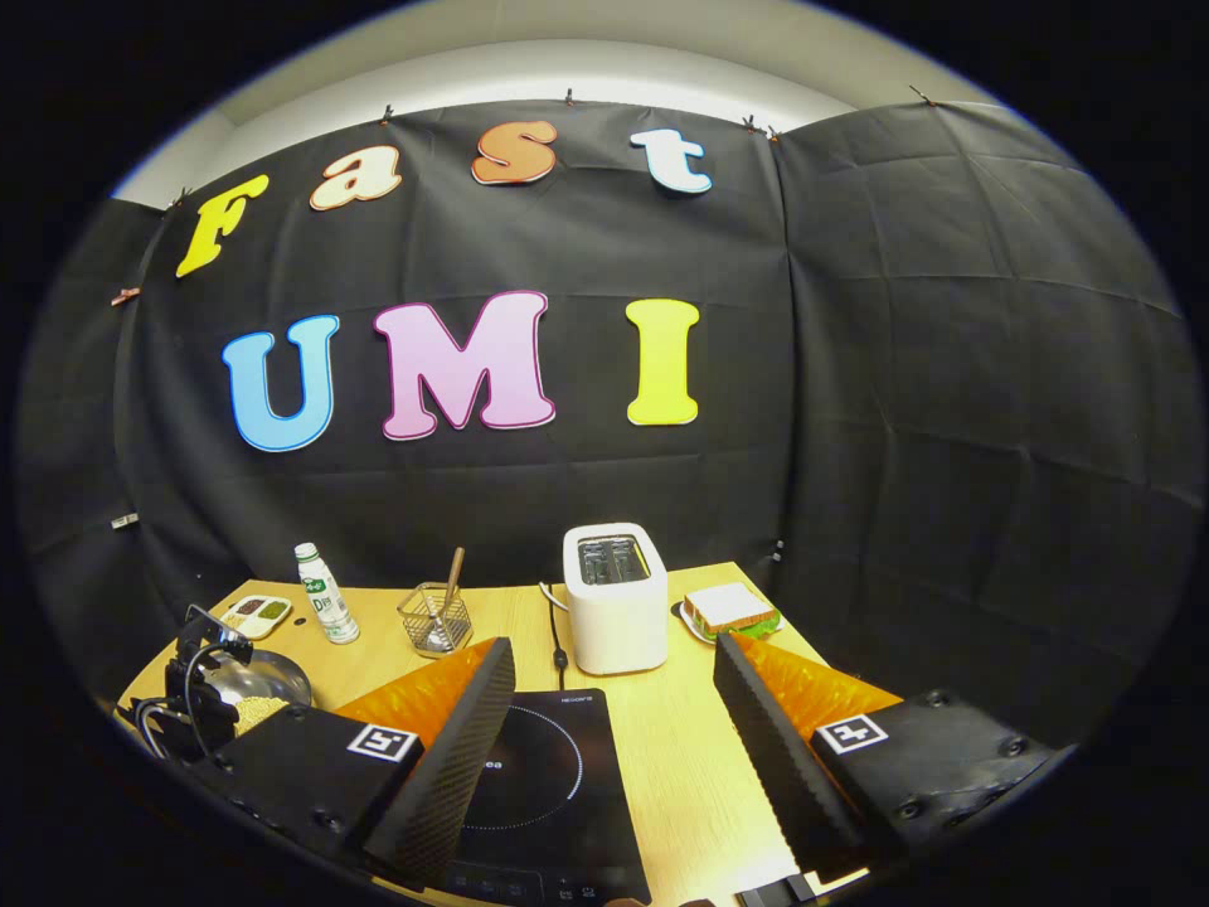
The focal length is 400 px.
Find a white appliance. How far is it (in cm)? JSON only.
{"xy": [615, 575], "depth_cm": 48.0}
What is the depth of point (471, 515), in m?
0.849
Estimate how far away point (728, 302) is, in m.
0.869
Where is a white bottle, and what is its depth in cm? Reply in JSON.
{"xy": [319, 581], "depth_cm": 49.1}
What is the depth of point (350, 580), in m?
0.812
